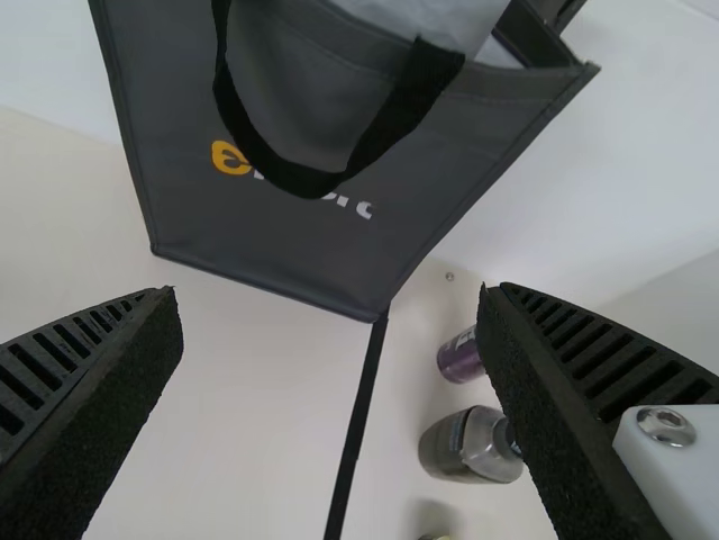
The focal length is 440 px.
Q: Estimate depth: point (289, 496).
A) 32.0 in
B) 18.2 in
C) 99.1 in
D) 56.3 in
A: B)
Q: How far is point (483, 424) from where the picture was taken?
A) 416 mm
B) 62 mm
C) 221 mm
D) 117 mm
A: A)
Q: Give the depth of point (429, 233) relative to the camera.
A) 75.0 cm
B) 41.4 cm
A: B)
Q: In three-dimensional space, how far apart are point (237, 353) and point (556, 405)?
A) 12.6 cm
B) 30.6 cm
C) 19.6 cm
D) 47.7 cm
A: D)
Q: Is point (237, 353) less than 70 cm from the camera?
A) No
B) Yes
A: B)
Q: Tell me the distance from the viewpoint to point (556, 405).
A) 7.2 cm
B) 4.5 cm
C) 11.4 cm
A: A)
